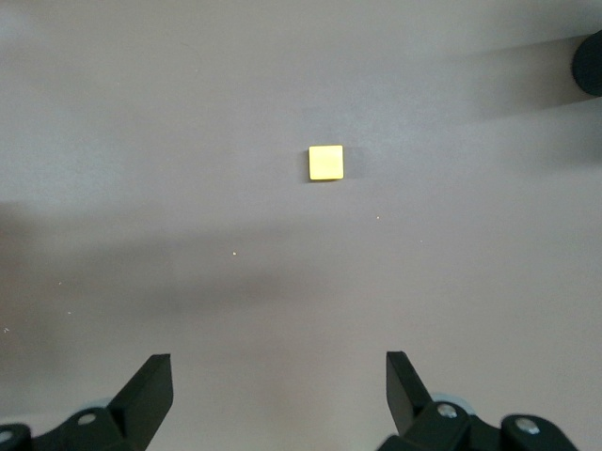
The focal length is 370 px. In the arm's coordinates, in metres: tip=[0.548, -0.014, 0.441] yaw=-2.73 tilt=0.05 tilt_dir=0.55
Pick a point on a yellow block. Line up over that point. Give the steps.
Yellow block: pixel (324, 157)
Spot straight below the gripper: (307, 230)
Gap right in the image ≈ 0.028 m
Gap up in the image ≈ 0.115 m
Image right, in the arm's axes = (cos(yaw), sin(yaw)) = (cos(-2.73), sin(-2.73)) = (-0.916, -0.400)
Image up, in the arm's axes = (-sin(yaw), cos(yaw)) = (0.400, -0.916)
Move = gap right × image right + gap up × image up = 0.028 × (-0.916, -0.400) + 0.115 × (0.400, -0.916) = (0.020, -0.117) m
Goal = tip + move = (0.548, -0.014) + (0.020, -0.117) = (0.568, -0.131) m
Distance to move = √(0.020² + (-0.117)²) = 0.119 m
Lined up to begin with (within 0.02 m)? 0.119 ≥ 0.02, so no
